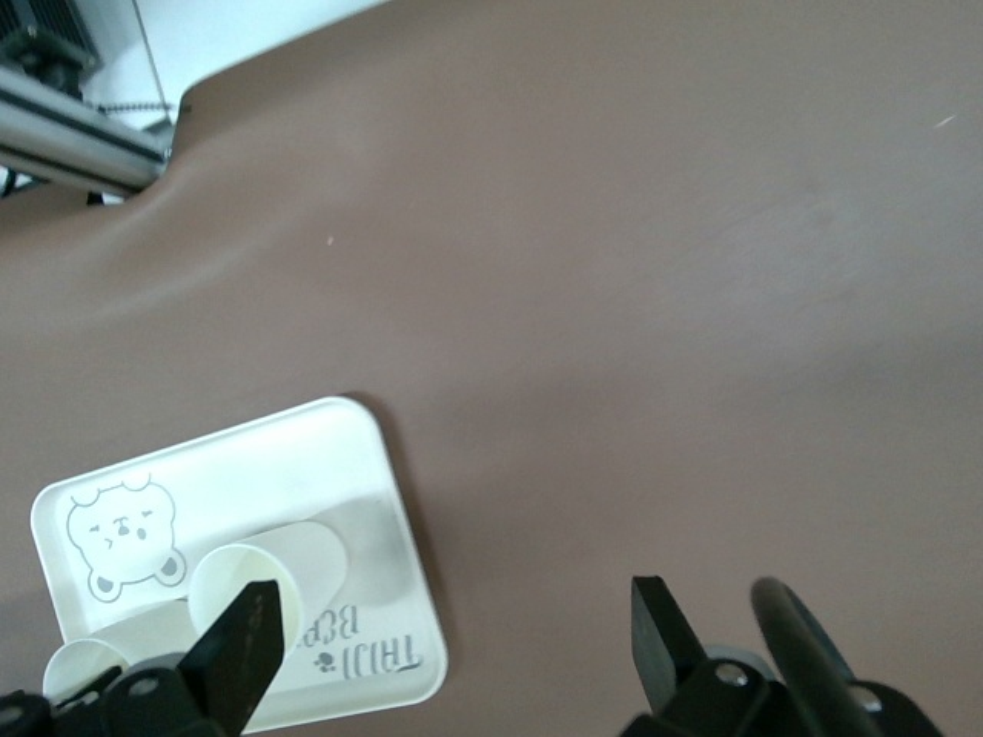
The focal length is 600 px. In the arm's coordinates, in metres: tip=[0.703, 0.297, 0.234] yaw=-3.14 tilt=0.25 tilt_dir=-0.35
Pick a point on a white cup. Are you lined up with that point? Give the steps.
White cup: at (301, 556)
Spot straight below the gripper: (558, 450)
Error right in the image ≈ -0.152 m
Error up in the image ≈ -0.061 m
Image right, in the arm's axes = (cos(yaw), sin(yaw)) = (cos(-3.14), sin(-3.14)) = (-1.000, -0.002)
Image up, in the arm's axes = (-sin(yaw), cos(yaw)) = (0.002, -1.000)
Move = error right × image right + error up × image up = -0.152 × (-1.000, -0.002) + (-0.061) × (0.002, -1.000) = (0.152, 0.061) m
Target = tip + move = (0.703, 0.297) + (0.152, 0.061) = (0.855, 0.358) m
Distance to move = √(0.152² + 0.061²) = 0.164 m
Lined up (within 0.02 m)? 0.164 ≥ 0.02, so no
